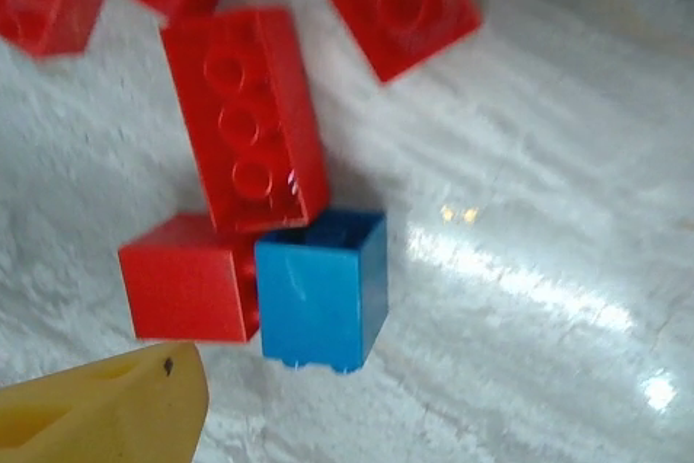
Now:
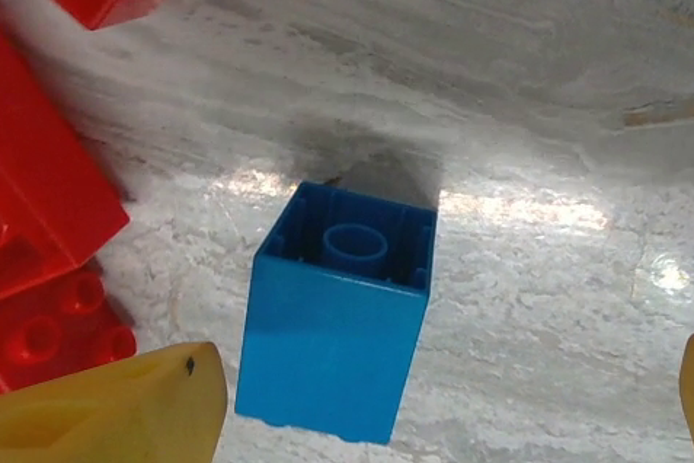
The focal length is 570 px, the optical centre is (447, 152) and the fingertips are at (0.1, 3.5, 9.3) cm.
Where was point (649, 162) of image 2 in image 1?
[688, 257]
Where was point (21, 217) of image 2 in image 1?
[283, 179]
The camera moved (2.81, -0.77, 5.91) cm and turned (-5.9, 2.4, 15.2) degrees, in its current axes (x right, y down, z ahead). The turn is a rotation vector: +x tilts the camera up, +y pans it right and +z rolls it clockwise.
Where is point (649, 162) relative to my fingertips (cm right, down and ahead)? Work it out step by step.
Match in image 1: (688, 257)
Lens distortion: small
With the camera's turn undone = (688, 257) rotated by (5.9, -2.4, -15.2) degrees = (670, 135)
Parallax in y = 135 - 162 = -27 px
Pixels from centre = 135 - 152 = -17 px
Depth = (focal length · move down - pixels from centre · move ahead) / parallax = (570 · (-0.77) - (-17) · 5.91) / (-27) = (-438.9 - (-100.47)) / (-27) = -338.43 / (-27) = 12.5 cm
Right of the camera = (x - centre x) · depth / focal length = (649 - 447) · 12.5 / 570 = 4.4 cm
Down from the camera = (y - centre y) · depth / focal length = (162 - 152) · 12.5 / 570 = 0.2 cm
From the fingertips = (right, down, depth) - fingertips = (4.4, 0.2, 12.5) - (0.1, 3.5, 9.3) = (4.3, -3.3, 3.2) cm
Would the fingertips close on that exact spot? no
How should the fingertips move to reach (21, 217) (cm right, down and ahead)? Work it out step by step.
Match in image 1: (283, 179)
Lens distortion: small
With the camera's turn undone = (283, 179) rotated by (5.9, -2.4, -15.2) degrees = (263, 167)
Parallax in x = 263 - 21 = 242 px
Pixels from centre = 263 - 447 = -184 px
Depth = (focal length · move right - pixels from centre · move ahead) / parallax = (570 · 2.81 - (-184) · 5.91) / 242 = (1601.7 - (-1087.44)) / 242 = 2689.14 / 242 = 11.1 cm
Right of the camera = (x - centre x) · depth / focal length = (21 - 447) · 11.1 / 570 = -8.3 cm
Down from the camera = (y - centre y) · depth / focal length = (217 - 152) · 11.1 / 570 = 1.3 cm
From the fingertips = (right, down, depth) - fingertips = (-8.3, 1.3, 11.1) - (0.1, 3.5, 9.3) = (-8.4, -2.2, 1.8) cm
Would the fingertips close on that exact spot? no
